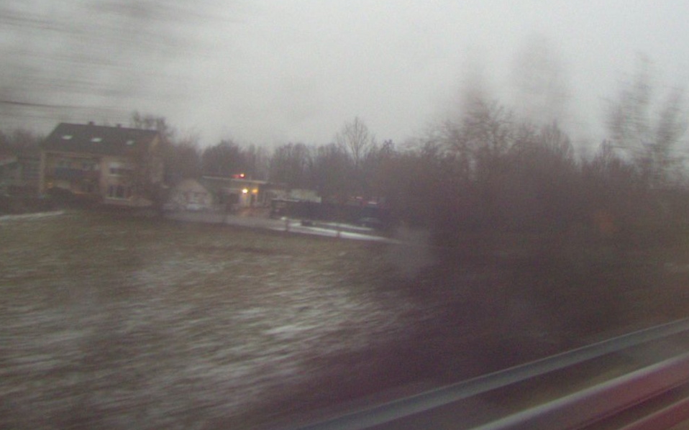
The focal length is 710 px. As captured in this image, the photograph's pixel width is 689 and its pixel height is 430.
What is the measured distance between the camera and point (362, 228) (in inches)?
465

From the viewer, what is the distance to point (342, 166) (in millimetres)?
73661

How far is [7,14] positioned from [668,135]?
18321 millimetres

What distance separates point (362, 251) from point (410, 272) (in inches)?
54.0

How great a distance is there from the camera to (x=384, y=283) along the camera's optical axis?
10.1 m

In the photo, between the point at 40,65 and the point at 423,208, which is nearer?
the point at 40,65

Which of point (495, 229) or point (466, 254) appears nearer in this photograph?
point (495, 229)

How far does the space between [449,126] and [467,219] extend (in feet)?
24.5

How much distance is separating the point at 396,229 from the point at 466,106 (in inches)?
316

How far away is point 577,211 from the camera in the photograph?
986 cm

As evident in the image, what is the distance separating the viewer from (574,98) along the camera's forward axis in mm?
16911

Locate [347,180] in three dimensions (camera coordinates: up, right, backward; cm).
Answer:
(349, 25, -7335)

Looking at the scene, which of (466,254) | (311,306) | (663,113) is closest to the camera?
(466,254)

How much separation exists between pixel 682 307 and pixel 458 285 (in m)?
4.30

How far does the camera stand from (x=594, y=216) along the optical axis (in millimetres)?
11008

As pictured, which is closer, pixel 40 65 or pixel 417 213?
pixel 40 65

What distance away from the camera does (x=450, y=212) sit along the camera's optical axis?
10000mm

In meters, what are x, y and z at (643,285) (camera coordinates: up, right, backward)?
(-0.95, 4.20, -10.23)

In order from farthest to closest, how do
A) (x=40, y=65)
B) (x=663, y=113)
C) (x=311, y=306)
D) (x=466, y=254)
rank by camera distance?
(x=311, y=306) > (x=663, y=113) > (x=466, y=254) > (x=40, y=65)

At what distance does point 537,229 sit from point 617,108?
1124cm

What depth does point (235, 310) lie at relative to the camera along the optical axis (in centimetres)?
2889

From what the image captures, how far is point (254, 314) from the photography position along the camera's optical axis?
28351mm

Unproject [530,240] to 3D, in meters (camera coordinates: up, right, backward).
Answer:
(-0.34, 2.55, -9.92)
